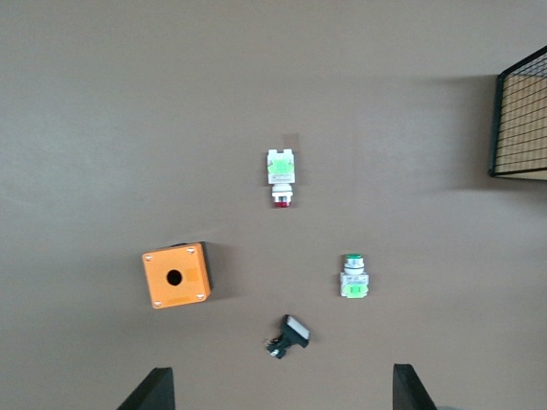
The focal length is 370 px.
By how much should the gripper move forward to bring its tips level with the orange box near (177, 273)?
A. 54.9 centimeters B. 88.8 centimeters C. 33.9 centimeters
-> C
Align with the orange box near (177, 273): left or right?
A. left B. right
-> A
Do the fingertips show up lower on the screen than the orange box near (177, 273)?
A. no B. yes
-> B
